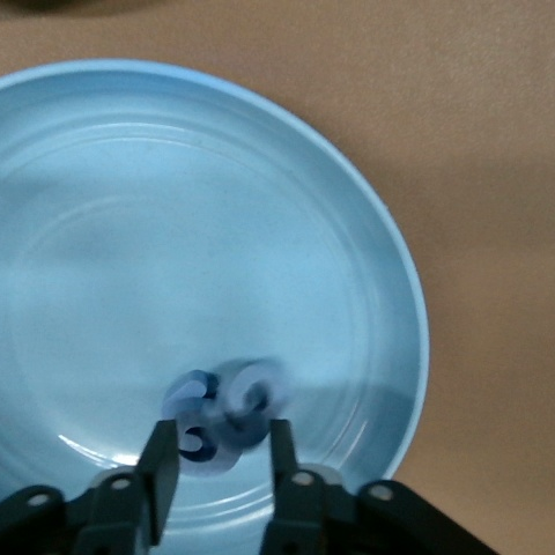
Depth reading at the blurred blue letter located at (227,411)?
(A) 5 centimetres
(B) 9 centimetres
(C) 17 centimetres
C
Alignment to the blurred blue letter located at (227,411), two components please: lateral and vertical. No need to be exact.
0 centimetres to the right, 1 centimetre up
